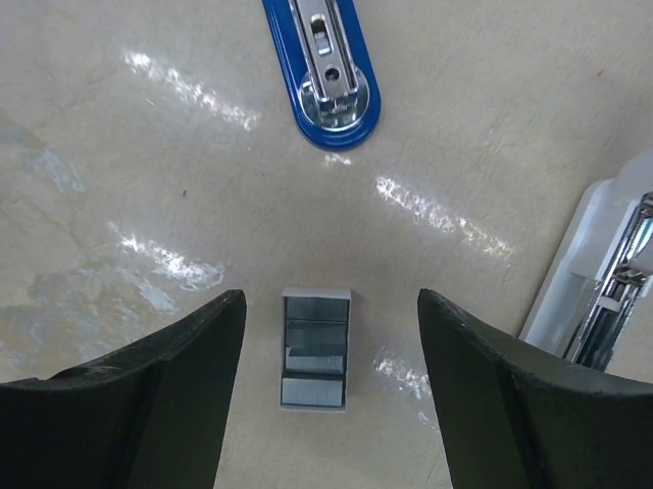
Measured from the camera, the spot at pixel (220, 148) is 175 mm away.
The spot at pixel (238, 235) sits 180 mm from the camera.
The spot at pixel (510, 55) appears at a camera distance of 167 mm.
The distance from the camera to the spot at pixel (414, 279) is 181 mm.
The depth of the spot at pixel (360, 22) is 166 mm.
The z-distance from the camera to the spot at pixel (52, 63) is 171 mm.
